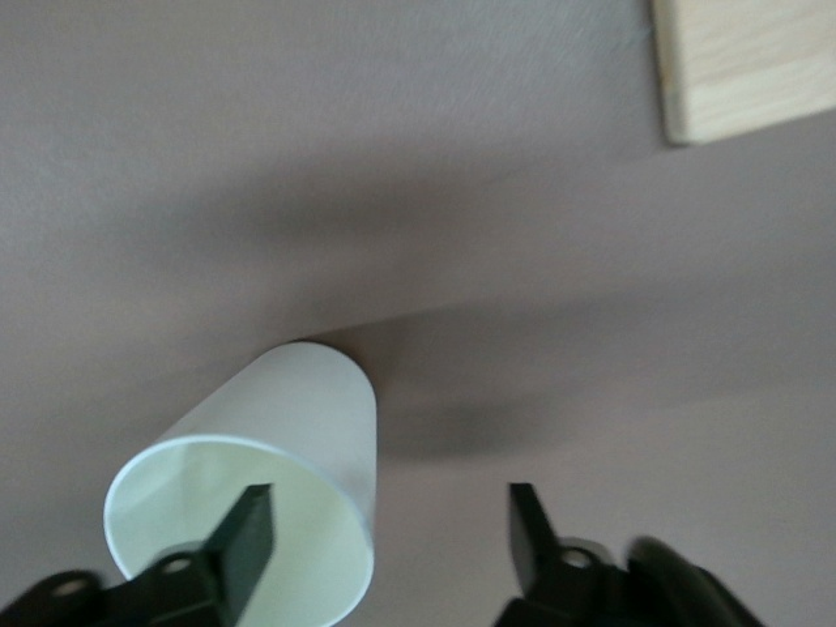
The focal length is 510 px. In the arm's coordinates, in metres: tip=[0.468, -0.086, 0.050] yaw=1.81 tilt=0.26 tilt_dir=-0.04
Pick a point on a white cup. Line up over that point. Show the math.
White cup: at (291, 425)
Where the gripper would land: (403, 411)
Gap right in the image ≈ -0.024 m
Gap up in the image ≈ 0.035 m (measured in the arm's xy plane; from this camera angle, the point appears below the landing spot)
Image right, in the arm's axes = (cos(yaw), sin(yaw)) = (cos(1.81), sin(1.81)) = (-0.237, 0.972)
Image up, in the arm's axes = (-sin(yaw), cos(yaw)) = (-0.972, -0.237)
Move = gap right * image right + gap up * image up = -0.024 * (-0.237, 0.972) + 0.035 * (-0.972, -0.237) = (-0.028, -0.032) m
Target = tip + move = (0.468, -0.086) + (-0.028, -0.032) = (0.440, -0.118) m
Length of the move = sqrt((-0.028)^2 + (-0.032)^2) = 0.043 m
Lined up already (within 0.02 m)? 0.043 >= 0.02, so no
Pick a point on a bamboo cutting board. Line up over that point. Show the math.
Bamboo cutting board: at (747, 65)
Where the gripper would land: (403, 411)
Gap right in the image ≈ 0.107 m
Gap up in the image ≈ 0.129 m
Image right, in the arm's axes = (cos(yaw), sin(yaw)) = (cos(1.81), sin(1.81)) = (-0.237, 0.972)
Image up, in the arm's axes = (-sin(yaw), cos(yaw)) = (-0.972, -0.237)
Move = gap right * image right + gap up * image up = 0.107 * (-0.237, 0.972) + 0.129 * (-0.972, -0.237) = (-0.151, 0.073) m
Target = tip + move = (0.468, -0.086) + (-0.151, 0.073) = (0.317, -0.013) m
Length of the move = sqrt((-0.151)^2 + 0.073^2) = 0.168 m
Lined up already (within 0.02 m)? 0.168 >= 0.02, so no
